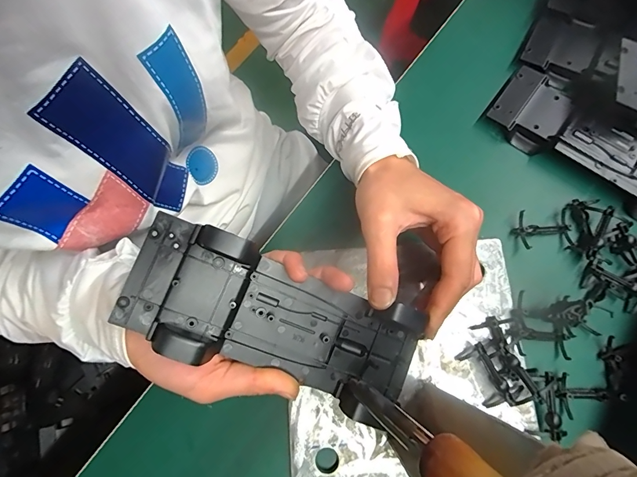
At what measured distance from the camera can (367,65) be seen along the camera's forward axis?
0.319m

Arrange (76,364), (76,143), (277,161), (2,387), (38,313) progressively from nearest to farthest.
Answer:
(76,143) < (38,313) < (277,161) < (2,387) < (76,364)

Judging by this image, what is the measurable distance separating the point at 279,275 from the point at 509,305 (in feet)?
0.681

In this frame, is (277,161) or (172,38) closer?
(172,38)

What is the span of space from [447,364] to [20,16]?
13.88 inches

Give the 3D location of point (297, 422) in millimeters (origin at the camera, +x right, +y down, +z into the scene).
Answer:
(-17, 148, 291)

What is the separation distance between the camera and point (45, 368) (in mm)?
755

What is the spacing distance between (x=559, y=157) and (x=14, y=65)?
41.3cm

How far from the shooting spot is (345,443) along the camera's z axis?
286 millimetres

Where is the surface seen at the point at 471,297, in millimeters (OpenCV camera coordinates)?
(134, 52, 318)

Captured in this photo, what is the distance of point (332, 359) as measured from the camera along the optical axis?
0.804 feet

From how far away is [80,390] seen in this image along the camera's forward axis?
75.9 cm

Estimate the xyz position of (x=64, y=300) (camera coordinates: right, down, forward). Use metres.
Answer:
(-0.174, 0.042, 0.249)

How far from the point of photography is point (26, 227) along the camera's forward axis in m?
0.240

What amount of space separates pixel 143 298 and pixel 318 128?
0.227 metres

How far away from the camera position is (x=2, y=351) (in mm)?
780

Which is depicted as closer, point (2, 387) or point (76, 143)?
point (76, 143)

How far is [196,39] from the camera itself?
25.2cm

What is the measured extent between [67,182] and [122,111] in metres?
0.059

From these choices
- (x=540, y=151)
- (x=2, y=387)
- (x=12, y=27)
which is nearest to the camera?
(x=12, y=27)

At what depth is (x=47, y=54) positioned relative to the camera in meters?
0.191

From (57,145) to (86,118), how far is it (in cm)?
2.4

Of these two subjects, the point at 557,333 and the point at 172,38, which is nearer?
the point at 172,38
